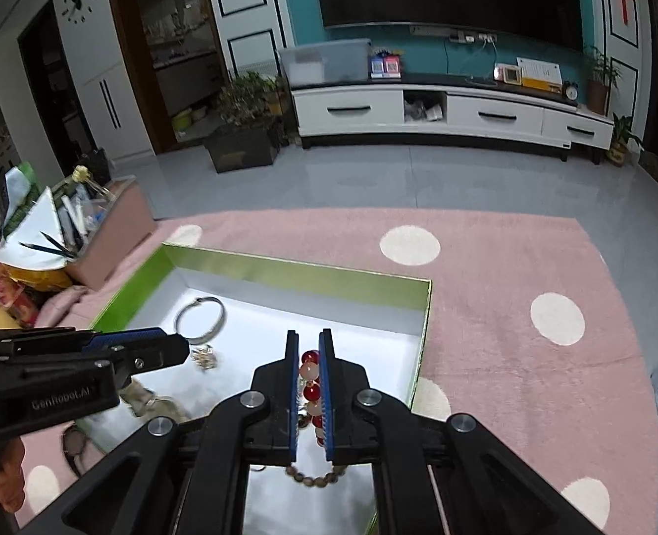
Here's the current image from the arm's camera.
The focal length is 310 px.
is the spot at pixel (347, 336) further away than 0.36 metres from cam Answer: nope
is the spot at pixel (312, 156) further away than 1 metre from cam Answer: yep
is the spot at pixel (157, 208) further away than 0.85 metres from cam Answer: yep
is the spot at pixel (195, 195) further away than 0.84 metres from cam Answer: yep
